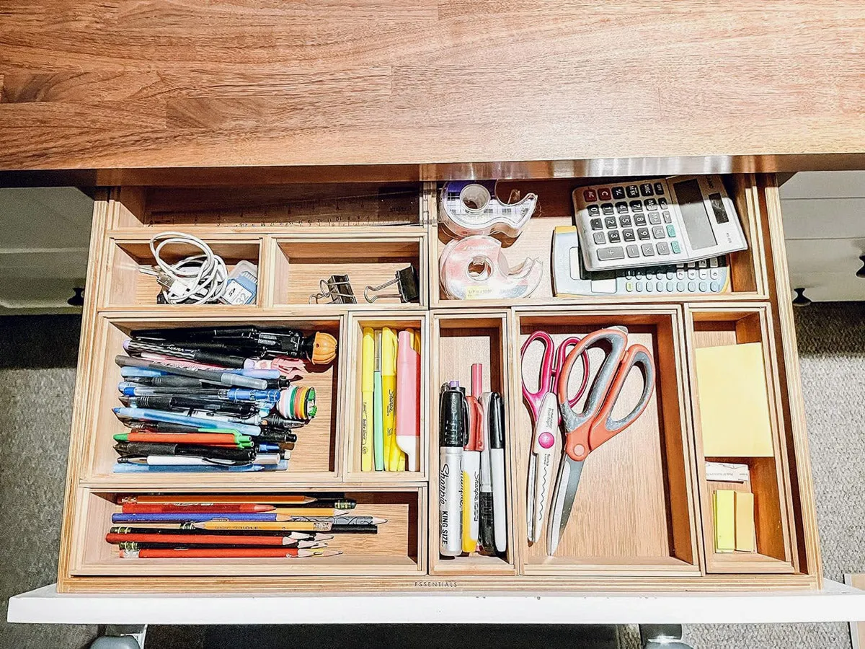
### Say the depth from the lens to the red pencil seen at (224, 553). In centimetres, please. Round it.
It's 61 centimetres away.

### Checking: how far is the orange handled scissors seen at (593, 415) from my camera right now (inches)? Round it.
Somewhere near 25 inches.

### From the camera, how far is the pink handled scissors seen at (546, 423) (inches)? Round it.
Roughly 25 inches from the viewpoint.

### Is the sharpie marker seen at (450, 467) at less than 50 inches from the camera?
Yes

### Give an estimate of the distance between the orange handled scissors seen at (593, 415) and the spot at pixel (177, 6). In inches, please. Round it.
My estimate is 20 inches.

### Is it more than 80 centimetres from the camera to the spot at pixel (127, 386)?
No

